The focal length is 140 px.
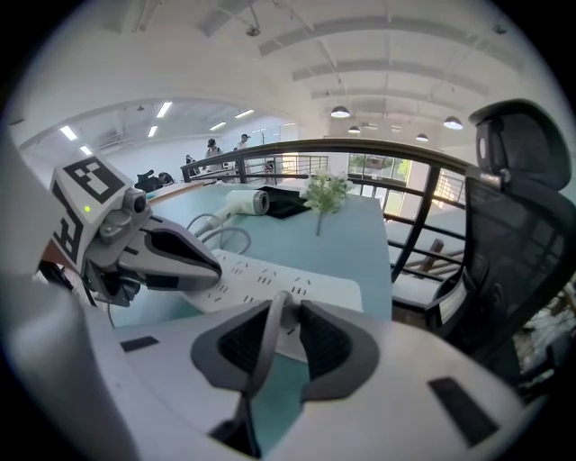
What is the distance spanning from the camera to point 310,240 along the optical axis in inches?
10.96

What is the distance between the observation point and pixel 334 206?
0.411 m

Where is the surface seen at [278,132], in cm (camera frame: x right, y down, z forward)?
(-41.4, -354.6, 421.8)

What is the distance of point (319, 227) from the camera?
323 mm

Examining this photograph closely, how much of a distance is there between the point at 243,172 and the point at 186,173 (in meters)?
1.414

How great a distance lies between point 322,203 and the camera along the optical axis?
39.4 centimetres

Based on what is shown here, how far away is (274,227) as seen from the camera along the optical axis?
0.332m

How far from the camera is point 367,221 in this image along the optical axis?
0.349 metres

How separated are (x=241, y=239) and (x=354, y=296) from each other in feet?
0.797

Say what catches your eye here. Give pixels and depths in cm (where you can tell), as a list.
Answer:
- grey cord (266, 346)
- dark railing (361, 149): 62.4 cm

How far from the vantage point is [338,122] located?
459.4 centimetres

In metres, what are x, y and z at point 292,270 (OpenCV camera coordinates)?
(0.003, 0.047, 0.161)

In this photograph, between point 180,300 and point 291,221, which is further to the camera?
point 291,221

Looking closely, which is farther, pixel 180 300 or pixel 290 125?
pixel 290 125

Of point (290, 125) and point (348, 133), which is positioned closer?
point (290, 125)

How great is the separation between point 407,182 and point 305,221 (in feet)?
23.717

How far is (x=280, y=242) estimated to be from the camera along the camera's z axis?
27.6 cm

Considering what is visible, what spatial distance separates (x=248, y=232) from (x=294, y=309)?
0.242 meters
